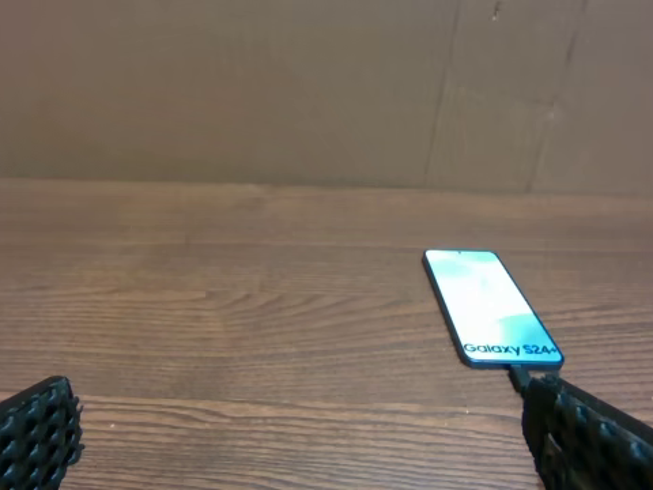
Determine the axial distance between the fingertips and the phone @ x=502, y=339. Roughly 207 mm
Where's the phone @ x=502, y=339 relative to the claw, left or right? Right
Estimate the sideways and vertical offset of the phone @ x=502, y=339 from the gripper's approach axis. 164 mm to the right and 145 mm down
